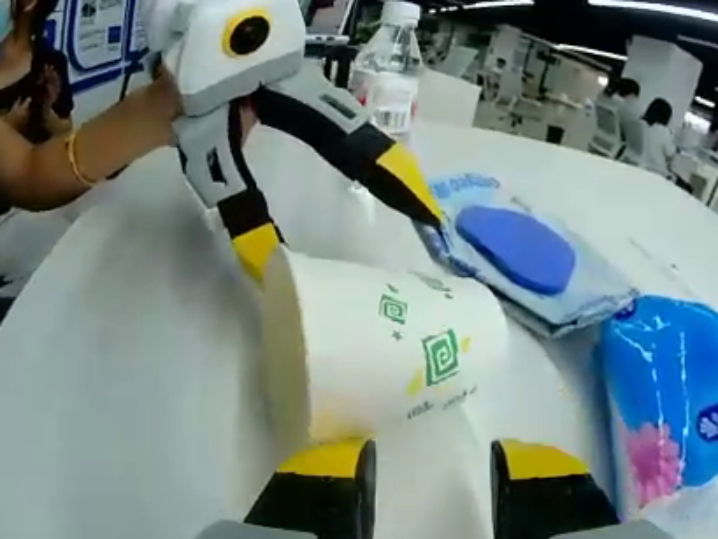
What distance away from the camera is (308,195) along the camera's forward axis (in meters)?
0.330

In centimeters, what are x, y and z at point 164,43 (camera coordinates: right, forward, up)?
(-11.0, 15.1, 11.7)

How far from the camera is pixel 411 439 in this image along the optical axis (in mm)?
145

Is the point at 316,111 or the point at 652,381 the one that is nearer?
the point at 652,381

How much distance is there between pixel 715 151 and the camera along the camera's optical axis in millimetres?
2260

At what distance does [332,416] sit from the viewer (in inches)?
4.27

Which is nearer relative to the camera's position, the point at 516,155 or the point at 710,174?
the point at 516,155

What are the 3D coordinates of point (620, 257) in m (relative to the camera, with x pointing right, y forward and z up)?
(0.260, 0.306, 0.014)

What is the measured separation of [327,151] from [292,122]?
1.25 inches

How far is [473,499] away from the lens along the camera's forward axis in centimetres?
12.1

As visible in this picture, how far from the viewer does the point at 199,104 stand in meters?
0.175

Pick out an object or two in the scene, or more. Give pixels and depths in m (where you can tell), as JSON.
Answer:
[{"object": "blue lid", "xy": [520, 250], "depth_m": 0.257}, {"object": "water bottle", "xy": [390, 62]}, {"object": "blue tissue pack", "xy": [689, 411], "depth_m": 0.098}]

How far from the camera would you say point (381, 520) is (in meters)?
0.114

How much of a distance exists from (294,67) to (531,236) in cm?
21.4

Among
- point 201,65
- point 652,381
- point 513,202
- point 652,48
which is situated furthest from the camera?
point 652,48

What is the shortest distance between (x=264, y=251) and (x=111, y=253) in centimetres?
15.4

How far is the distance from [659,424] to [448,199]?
254 mm

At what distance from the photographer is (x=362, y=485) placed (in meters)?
0.083
